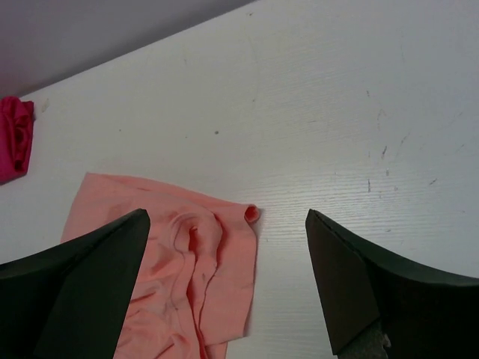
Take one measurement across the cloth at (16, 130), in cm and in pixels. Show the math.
Real size ≈ 18.2 cm
Endpoints: (16, 97), (16, 177)
Apparent size = 177 - 97 = 80 px
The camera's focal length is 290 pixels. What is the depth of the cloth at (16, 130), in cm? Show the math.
Depth = focal length * real size / apparent size = 290 * 18.2 / 80 = 66.0 cm
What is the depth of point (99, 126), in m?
0.568
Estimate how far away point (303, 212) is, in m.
0.365
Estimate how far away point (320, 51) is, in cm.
40.5
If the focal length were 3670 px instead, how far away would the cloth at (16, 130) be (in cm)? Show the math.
Depth = focal length * real size / apparent size = 3670 * 18.2 / 80 = 834.9 cm
